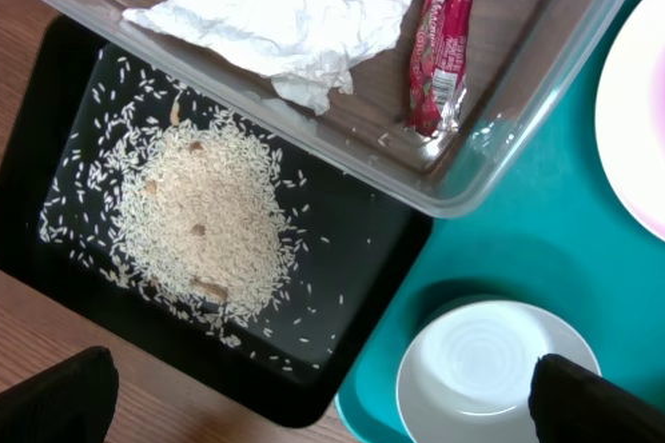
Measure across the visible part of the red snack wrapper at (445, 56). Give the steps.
True size ≈ 3.0 cm
Edges: (412, 53), (466, 58)
Size in the image = √((466 - 412)² + (58 - 53)²) = 54 px
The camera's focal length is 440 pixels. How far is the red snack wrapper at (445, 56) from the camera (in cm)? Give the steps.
Depth = focal length × true size / size in the image = 440 × 3.0 / 54 = 24.4 cm
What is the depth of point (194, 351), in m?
0.327
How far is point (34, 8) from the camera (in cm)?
30.7
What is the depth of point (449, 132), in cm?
28.4
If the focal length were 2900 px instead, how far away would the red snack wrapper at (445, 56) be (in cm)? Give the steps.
Depth = focal length × true size / size in the image = 2900 × 3.0 / 54 = 161.1 cm
